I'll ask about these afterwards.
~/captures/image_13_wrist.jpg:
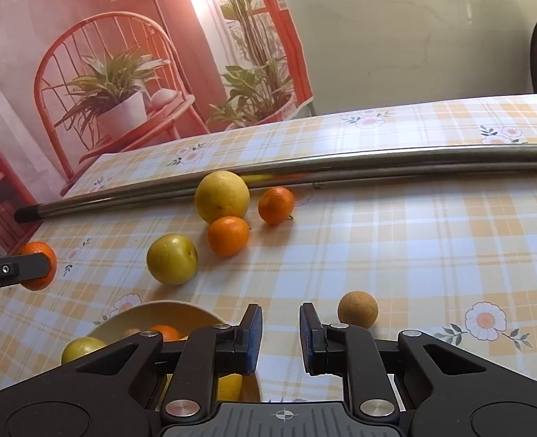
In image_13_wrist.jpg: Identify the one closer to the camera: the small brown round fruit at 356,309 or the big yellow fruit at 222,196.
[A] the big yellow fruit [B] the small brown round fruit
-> B
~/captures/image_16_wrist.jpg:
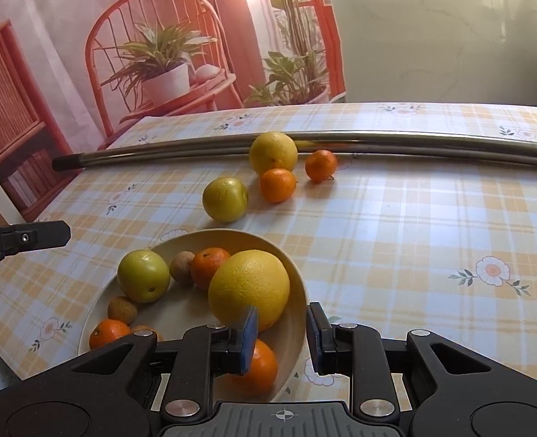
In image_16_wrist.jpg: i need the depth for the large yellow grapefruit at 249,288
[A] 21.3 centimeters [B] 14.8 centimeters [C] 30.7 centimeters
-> A
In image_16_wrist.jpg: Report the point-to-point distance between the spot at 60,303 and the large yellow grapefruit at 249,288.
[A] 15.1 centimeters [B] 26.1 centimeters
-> B
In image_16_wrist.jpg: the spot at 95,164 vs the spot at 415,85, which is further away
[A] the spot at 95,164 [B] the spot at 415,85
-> B
